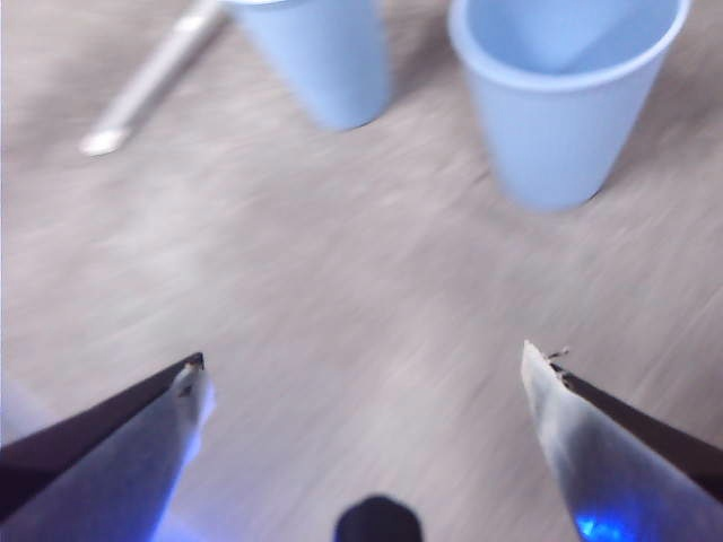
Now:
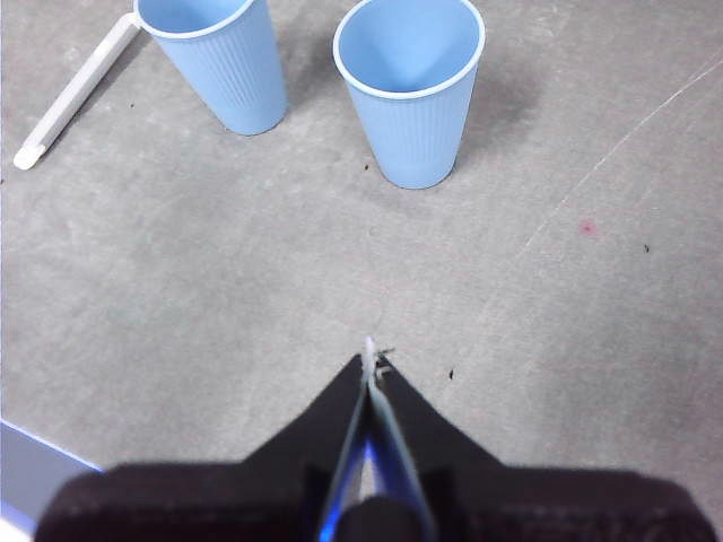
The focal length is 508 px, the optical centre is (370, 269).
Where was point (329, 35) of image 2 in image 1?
[444, 12]
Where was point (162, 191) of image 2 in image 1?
[238, 189]
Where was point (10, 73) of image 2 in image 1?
[98, 49]
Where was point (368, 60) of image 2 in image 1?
[504, 38]
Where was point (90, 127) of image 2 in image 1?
[171, 111]
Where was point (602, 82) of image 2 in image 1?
out of view
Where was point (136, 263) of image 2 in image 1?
[201, 272]
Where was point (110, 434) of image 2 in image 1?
hidden
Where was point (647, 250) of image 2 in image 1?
out of view
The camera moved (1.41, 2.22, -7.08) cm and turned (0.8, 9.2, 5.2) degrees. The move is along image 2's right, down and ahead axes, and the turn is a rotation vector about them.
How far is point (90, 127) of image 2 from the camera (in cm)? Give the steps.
Same point in image 1: (171, 111)
Lens distortion: small
Without the rotation = (171, 111) rotated by (-0.8, -9.2, -5.2) degrees = (56, 130)
Parallax in x = 56 - 90 = -34 px
Pixels from centre = 56 - 370 = -314 px
Depth = (focal length · move right - pixels from centre · move ahead) / parallax = (508 · 1.41 - (-314) · (-7.08)) / (-34) = (716.28 - 2223.12) / (-34) = -1506.84 / (-34) = 44.3 cm
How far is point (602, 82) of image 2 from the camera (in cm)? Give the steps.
Same point in image 1: out of view, so can't triangulate
Depth by eye ≈ 38.1 cm
